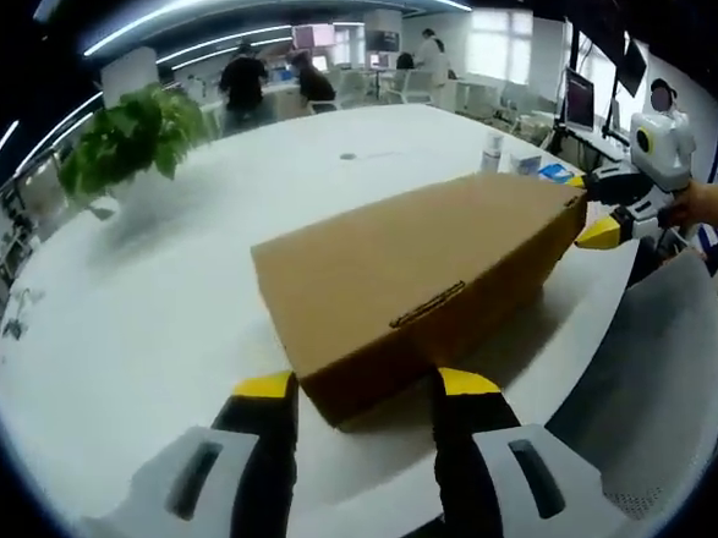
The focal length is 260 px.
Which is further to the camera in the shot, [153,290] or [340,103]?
[340,103]

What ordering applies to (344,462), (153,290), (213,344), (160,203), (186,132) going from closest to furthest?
(344,462)
(213,344)
(153,290)
(186,132)
(160,203)

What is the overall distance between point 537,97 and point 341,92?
11.375 feet

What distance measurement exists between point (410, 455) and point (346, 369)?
143mm

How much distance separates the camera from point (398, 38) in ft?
8.676

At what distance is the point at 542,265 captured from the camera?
0.152 meters

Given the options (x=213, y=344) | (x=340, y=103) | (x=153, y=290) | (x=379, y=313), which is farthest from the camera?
(x=340, y=103)

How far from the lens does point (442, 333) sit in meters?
0.106

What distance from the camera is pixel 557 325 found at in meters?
0.230

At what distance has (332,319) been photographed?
0.105 metres

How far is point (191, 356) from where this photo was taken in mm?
226

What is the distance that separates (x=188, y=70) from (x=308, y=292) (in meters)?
6.032

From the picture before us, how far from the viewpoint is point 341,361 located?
0.086 m

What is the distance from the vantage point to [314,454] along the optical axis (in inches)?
6.58

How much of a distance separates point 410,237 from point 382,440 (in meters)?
0.160

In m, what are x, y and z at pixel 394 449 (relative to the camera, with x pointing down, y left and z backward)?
(0.145, -0.027, -0.169)

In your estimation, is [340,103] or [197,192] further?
[340,103]

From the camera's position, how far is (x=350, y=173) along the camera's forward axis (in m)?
0.501

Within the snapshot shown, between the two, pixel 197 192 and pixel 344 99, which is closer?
pixel 197 192

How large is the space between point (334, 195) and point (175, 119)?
0.384 m

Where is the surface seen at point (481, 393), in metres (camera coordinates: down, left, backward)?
(0.047, -0.045, -0.081)

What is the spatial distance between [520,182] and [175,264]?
18.50 inches

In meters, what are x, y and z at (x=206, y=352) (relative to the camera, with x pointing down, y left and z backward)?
(0.091, 0.163, -0.230)
